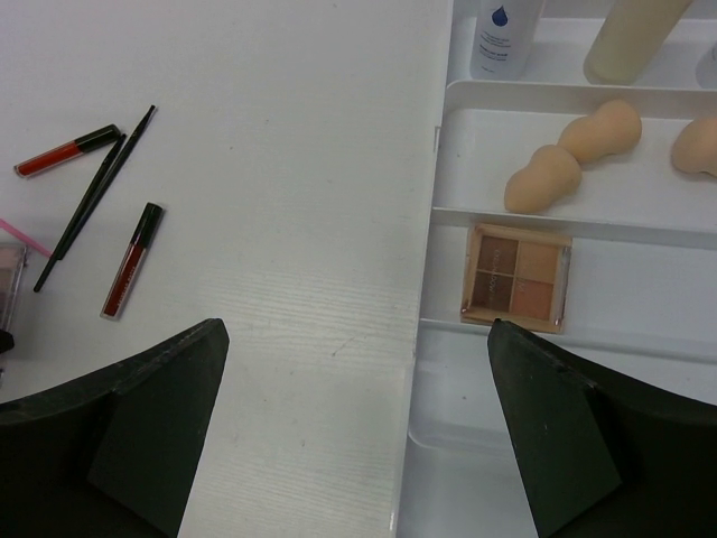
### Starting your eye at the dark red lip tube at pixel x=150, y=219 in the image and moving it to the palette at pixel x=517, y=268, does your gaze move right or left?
Right.

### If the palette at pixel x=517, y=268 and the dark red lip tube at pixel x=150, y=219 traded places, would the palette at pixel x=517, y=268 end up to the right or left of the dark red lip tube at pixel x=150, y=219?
Left.

